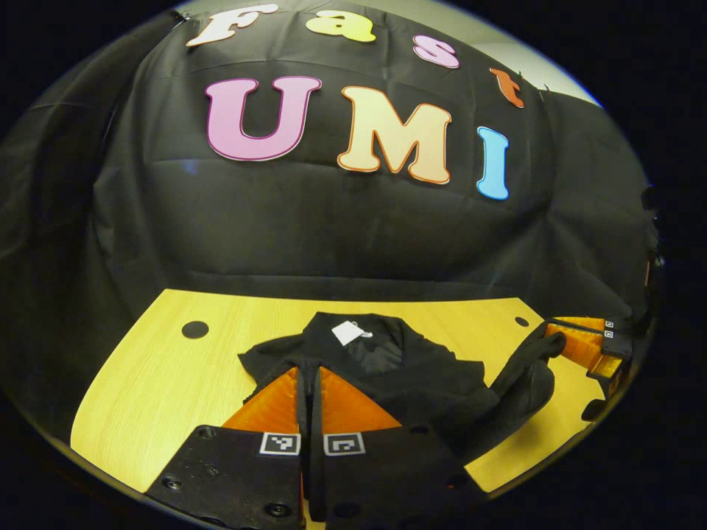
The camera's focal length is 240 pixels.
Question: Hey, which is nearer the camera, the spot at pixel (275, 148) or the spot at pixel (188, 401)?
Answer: The spot at pixel (188, 401).

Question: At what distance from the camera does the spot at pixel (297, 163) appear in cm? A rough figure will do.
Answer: Around 50cm.

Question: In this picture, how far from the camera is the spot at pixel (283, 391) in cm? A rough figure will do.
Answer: Around 10cm.

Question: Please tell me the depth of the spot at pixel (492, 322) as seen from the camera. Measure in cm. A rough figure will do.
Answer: Around 53cm.

